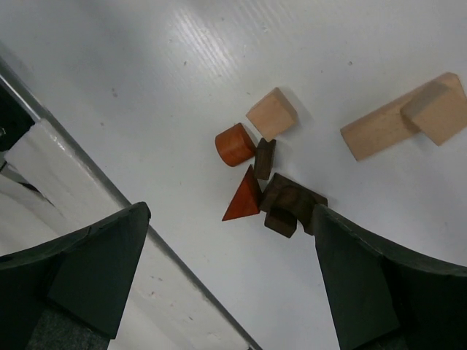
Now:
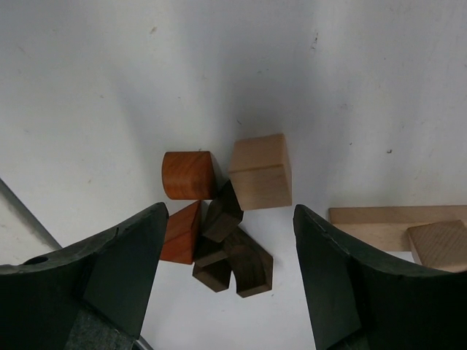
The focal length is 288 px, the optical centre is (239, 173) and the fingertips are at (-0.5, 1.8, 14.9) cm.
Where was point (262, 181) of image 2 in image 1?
[269, 112]
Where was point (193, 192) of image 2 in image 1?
[240, 152]
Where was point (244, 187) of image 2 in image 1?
[260, 121]
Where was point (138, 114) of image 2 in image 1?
[192, 118]
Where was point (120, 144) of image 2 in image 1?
[188, 145]
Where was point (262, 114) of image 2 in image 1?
[258, 81]
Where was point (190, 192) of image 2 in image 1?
[238, 153]
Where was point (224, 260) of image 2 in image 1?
[283, 208]
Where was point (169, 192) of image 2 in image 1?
[226, 159]
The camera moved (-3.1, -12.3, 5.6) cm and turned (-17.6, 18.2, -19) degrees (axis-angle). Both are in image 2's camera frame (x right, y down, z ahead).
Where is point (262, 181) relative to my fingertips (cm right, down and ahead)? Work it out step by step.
Same point in image 1: (269, 112)
Lens distortion: small
Corrected for the turn = (269, 112) rotated by (17.6, -18.2, 19) degrees = (213, 9)
Shift in y = 9 - 181 = -172 px
Pixels from centre = 9 - 173 = -164 px
Depth = (focal length * move down - pixels from centre * move ahead) / shift = (288 * (-12.3) - (-164) * 5.6) / (-172) = (-3542.4 - (-918.4)) / (-172) = -2624 / (-172) = 15.3 cm
Right of the camera = (x - centre x) * depth / focal length = (262 - 239) * 15.3 / 288 = 1.2 cm
Down from the camera = (y - centre y) * depth / focal length = (181 - 173) * 15.3 / 288 = 0.4 cm
Offset = (right, down, depth) - fingertips = (1.2, 0.4, 15.3) - (-0.5, 1.8, 14.9) = (1.7, -1.4, 0.4) cm
Would the fingertips close on that exact spot? maybe
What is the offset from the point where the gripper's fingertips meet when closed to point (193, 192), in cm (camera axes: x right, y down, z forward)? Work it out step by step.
Same point in image 1: (240, 152)
Lens distortion: small
Corrected for the turn = (240, 152) rotated by (17.6, -18.2, 19) degrees = (167, 41)
Shift in y = 41 - 192 = -151 px
Pixels from centre = 41 - 173 = -132 px
Depth = (focal length * move down - pixels from centre * move ahead) / shift = (288 * (-12.3) - (-132) * 5.6) / (-151) = (-3542.4 - (-739.2)) / (-151) = -2803.2 / (-151) = 18.6 cm
Right of the camera = (x - centre x) * depth / focal length = (193 - 239) * 18.6 / 288 = -3.0 cm
Down from the camera = (y - centre y) * depth / focal length = (192 - 173) * 18.6 / 288 = 1.2 cm
Offset = (right, down, depth) - fingertips = (-3.0, 1.2, 18.6) - (-0.5, 1.8, 14.9) = (-2.5, -0.6, 3.7) cm
Would the fingertips close on that exact spot? no
